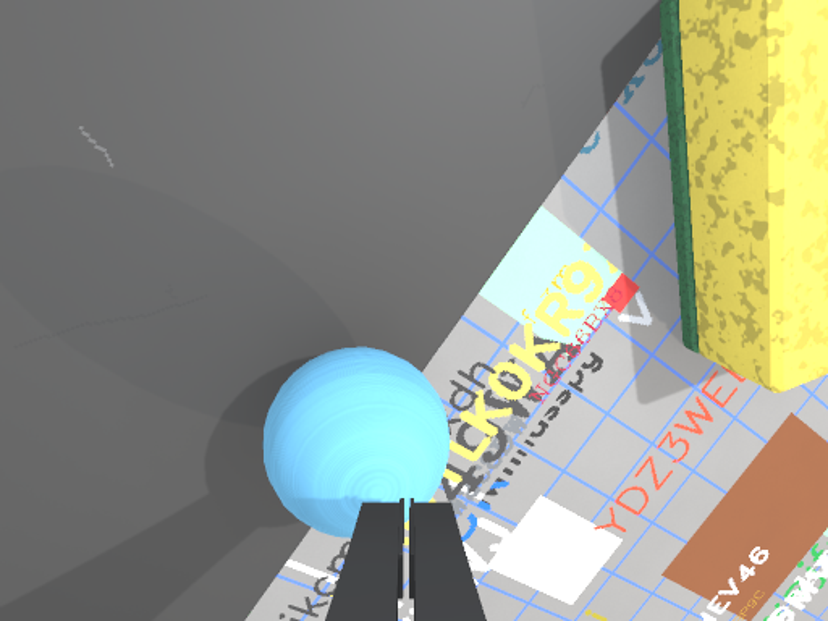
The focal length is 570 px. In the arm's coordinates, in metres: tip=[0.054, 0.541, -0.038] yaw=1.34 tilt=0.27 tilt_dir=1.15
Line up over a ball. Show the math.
Ball: at (354, 437)
Spot straight below the gripper: (389, 474)
Gap right in the picture ≈ -0.006 m
Gap up in the picture ≈ 0.007 m
Picture right, in the arm's axes = (cos(yaw), sin(yaw)) = (cos(1.34), sin(1.34)) = (0.229, 0.973)
Picture up, in the arm's axes = (-sin(yaw), cos(yaw)) = (-0.973, 0.229)
Move = gap right · picture right + gap up · picture up = -0.006 · (0.229, 0.973) + 0.007 · (-0.973, 0.229) = (-0.008, -0.004) m
Goal = tip + move = (0.054, 0.541) + (-0.008, -0.004) = (0.046, 0.537) m
Length of the move = √((-0.008)² + (-0.004)²) = 0.009 m
Lined up to begin with (within 0.02 m)? 0.009 < 0.02, so yes
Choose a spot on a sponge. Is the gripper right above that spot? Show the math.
Sponge: at (751, 181)
Spot straight below the gripper: (389, 474)
Gap right in the picture ≈ 0.090 m
Gap up in the picture ≈ 0.054 m
Picture right, in the arm's axes = (cos(yaw), sin(yaw)) = (cos(1.34), sin(1.34)) = (0.229, 0.973)
Picture up, in the arm's axes = (-sin(yaw), cos(yaw)) = (-0.973, 0.229)
Move = gap right · picture right + gap up · picture up = 0.090 · (0.229, 0.973) + 0.054 · (-0.973, 0.229) = (-0.032, 0.100) m
Goal = tip + move = (0.054, 0.541) + (-0.032, 0.100) = (0.022, 0.641) m
Length of the move = √((-0.032)² + 0.100²) = 0.105 m
Lined up (within 0.02 m)? 0.105 ≥ 0.02, so no
